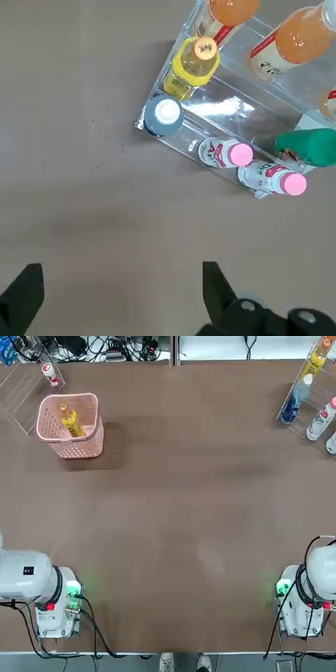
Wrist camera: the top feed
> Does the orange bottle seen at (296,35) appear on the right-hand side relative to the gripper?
yes
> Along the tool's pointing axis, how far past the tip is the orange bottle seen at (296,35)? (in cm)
18.5 centimeters
